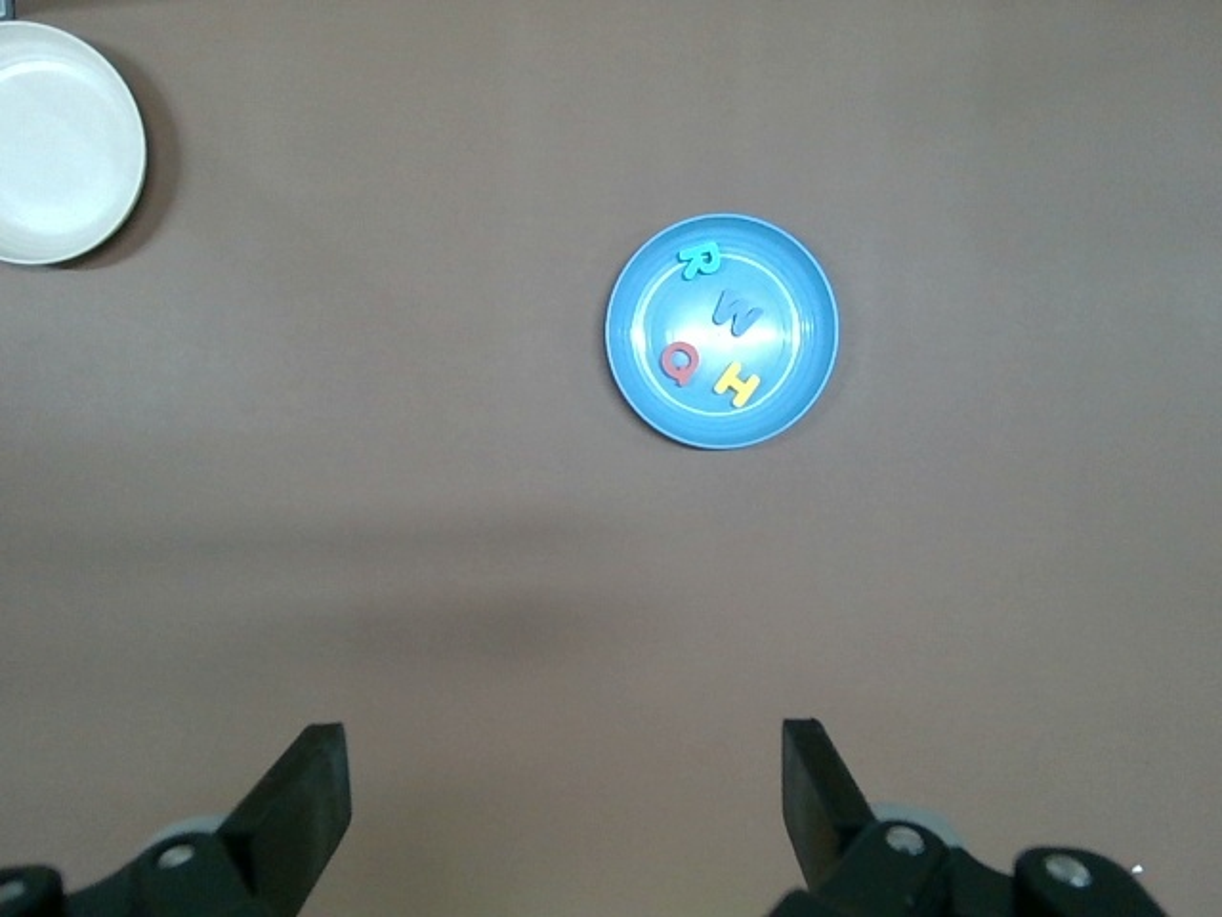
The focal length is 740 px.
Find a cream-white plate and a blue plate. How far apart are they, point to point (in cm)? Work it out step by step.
Cream-white plate: pixel (73, 153), depth ≈ 63.8 cm
Blue plate: pixel (722, 325), depth ≈ 64.3 cm
Difference across the image ≈ 58.5 cm
Depth difference = 64.3 - 63.8 = 0.5 cm
Distance = sqrt(difference across the image^2 + depth difference^2) = sqrt(58.5^2 + 0.5^2) = 58.5 cm
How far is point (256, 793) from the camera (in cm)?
12.0
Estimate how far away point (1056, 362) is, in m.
0.647
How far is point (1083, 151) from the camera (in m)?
0.634
